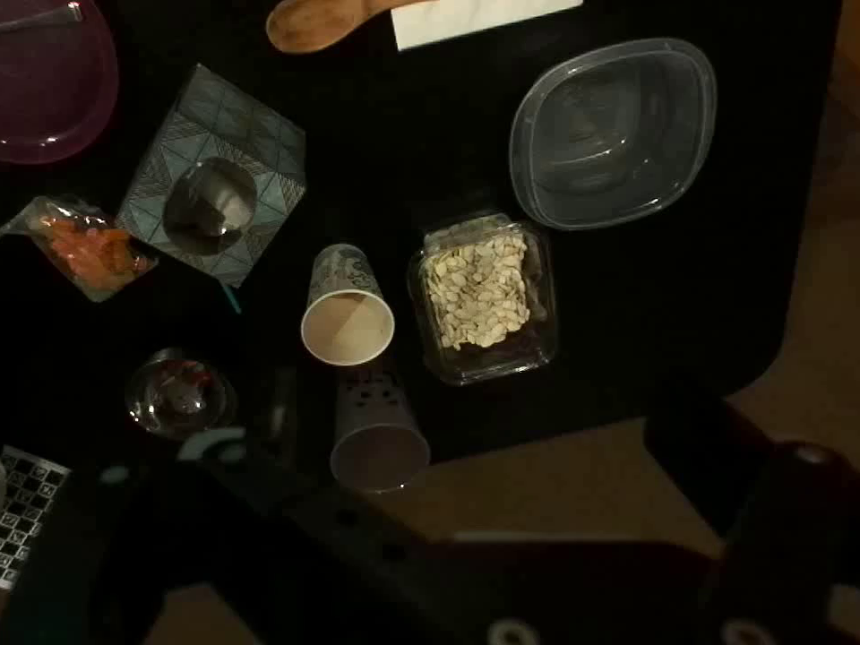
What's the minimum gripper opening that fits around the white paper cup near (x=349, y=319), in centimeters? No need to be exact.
around 8 cm
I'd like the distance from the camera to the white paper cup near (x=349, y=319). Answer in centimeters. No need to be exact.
around 64 cm
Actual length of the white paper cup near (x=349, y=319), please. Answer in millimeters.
around 121 mm
